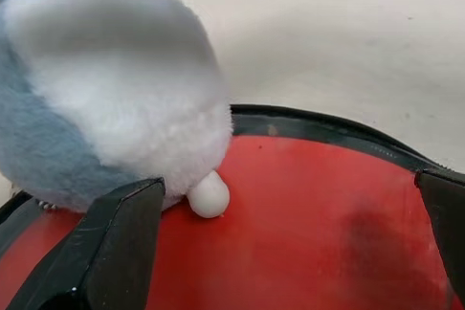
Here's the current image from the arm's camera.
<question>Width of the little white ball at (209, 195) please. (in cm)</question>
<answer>1.4 cm</answer>
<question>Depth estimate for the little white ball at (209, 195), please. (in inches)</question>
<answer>5.0 in</answer>
